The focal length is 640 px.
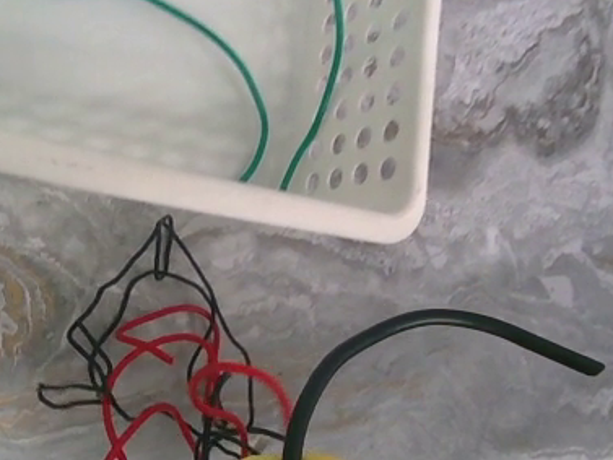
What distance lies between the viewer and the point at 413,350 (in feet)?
1.10

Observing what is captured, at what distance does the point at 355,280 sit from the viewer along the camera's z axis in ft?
1.04

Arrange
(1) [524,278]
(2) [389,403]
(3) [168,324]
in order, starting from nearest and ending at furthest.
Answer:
(3) [168,324] → (2) [389,403] → (1) [524,278]

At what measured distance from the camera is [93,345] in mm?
242

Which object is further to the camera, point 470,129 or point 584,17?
point 584,17

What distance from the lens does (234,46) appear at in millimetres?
281

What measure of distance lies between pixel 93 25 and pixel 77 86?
0.085 feet

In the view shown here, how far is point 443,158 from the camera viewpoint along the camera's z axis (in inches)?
14.05

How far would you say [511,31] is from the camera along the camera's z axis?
1.304ft

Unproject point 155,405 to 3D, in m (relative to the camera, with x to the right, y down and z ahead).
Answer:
(-0.061, 0.071, 0.252)

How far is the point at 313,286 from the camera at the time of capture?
0.30 meters

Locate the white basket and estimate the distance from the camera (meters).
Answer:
(426,108), 0.235 meters

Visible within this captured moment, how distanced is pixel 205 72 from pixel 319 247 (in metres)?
0.10

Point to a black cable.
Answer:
(433, 321)

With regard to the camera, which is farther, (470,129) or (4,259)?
(470,129)

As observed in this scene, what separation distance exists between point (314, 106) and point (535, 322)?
206 millimetres

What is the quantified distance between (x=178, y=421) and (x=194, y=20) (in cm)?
16.8

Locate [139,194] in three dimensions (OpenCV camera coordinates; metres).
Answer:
(-0.045, -0.010, 0.172)

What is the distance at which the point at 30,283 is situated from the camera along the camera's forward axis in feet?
0.76
